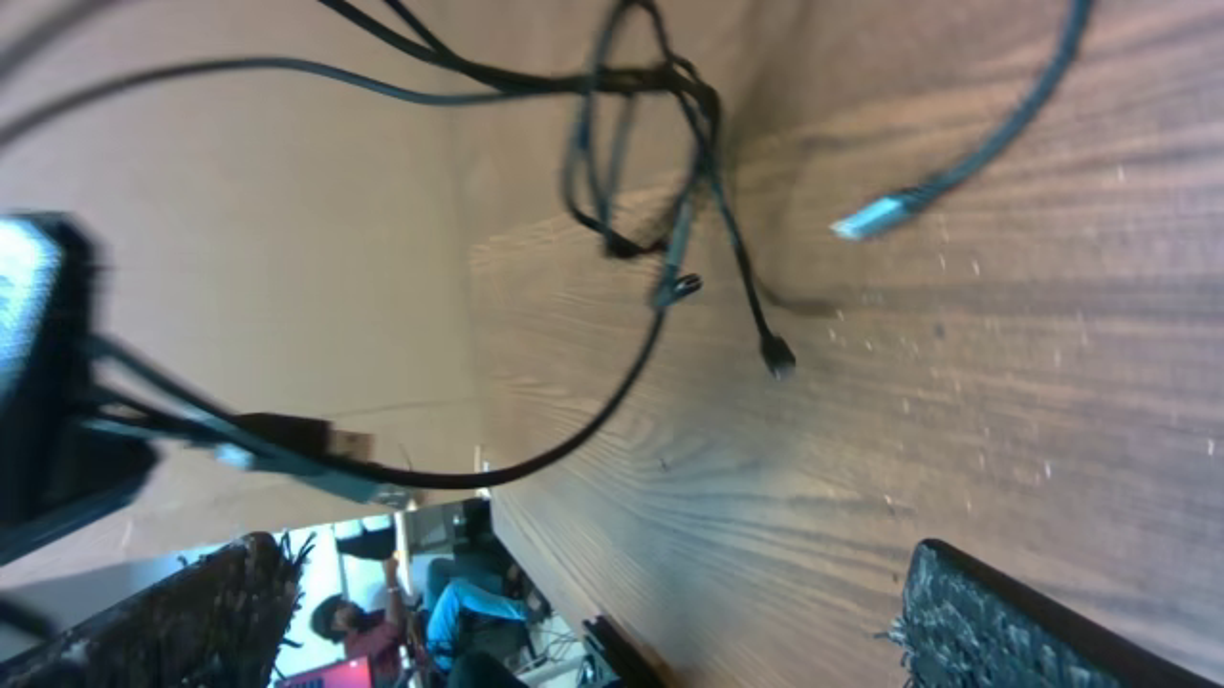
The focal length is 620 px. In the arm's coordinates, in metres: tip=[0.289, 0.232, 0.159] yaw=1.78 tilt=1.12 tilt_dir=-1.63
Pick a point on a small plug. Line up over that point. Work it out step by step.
Small plug: at (886, 211)
Where the gripper would land: (1164, 418)
Gap right in the picture ≈ -0.096 m
Gap up in the picture ≈ 0.057 m
Picture right, in the arm's axes = (cos(yaw), sin(yaw)) = (cos(1.78), sin(1.78)) = (-0.208, 0.978)
Picture up, in the arm's axes = (-sin(yaw), cos(yaw)) = (-0.978, -0.208)
Move = gap right × picture right + gap up × picture up = -0.096 × (-0.208, 0.978) + 0.057 × (-0.978, -0.208) = (-0.036, -0.106) m
Goal = tip + move = (0.289, 0.232) + (-0.036, -0.106) = (0.253, 0.126) m
Length of the move = √((-0.036)² + (-0.106)²) = 0.112 m
Already lined up (within 0.02 m)? 0.112 ≥ 0.02, so no
